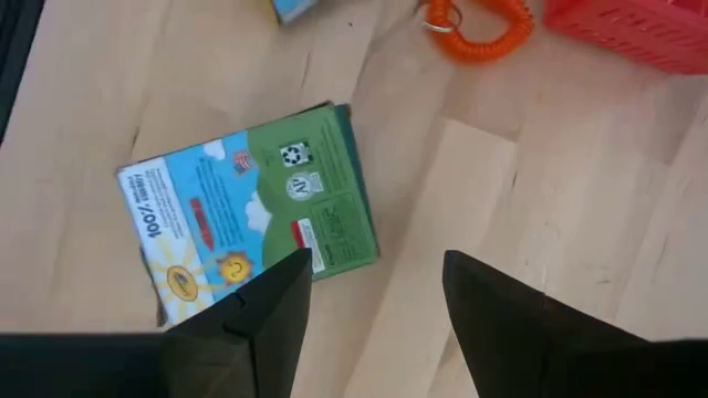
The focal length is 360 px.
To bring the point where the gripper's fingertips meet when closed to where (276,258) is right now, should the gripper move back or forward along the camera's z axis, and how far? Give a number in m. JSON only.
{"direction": "forward", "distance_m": 0.049}

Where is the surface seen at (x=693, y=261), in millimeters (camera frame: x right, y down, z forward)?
(202, 35, 210)

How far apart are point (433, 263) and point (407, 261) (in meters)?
0.014

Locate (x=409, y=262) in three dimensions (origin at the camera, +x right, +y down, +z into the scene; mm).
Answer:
(32, 33, 192)

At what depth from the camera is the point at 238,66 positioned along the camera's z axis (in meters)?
0.177

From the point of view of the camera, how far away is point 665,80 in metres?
0.200

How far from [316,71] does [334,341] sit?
5.53 inches

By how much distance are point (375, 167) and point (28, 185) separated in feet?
0.556

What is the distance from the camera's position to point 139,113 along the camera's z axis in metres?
0.175

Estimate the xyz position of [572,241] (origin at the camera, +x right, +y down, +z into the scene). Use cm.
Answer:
(12.5, 2.3, 20.1)

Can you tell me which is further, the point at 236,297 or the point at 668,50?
the point at 668,50

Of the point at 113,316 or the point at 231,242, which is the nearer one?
the point at 231,242

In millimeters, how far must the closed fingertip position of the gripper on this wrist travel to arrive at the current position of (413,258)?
87

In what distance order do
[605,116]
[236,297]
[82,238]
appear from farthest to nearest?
[605,116], [82,238], [236,297]

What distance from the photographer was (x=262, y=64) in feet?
0.585

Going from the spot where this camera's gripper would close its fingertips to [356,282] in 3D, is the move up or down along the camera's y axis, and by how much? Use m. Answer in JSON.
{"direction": "down", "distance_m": 0.024}

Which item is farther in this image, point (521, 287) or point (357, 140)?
point (357, 140)

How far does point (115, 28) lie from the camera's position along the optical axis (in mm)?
171

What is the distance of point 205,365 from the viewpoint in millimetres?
43

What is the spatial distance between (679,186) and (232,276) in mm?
250

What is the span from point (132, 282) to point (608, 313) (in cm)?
26.2

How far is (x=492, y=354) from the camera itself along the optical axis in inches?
3.06

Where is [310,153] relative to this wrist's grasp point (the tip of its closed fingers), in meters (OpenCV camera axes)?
(-0.028, -0.039, 0.048)

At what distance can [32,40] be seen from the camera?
169mm

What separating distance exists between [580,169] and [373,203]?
0.386ft

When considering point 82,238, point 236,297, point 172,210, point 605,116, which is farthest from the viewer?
point 605,116

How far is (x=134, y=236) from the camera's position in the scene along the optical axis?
0.178 m
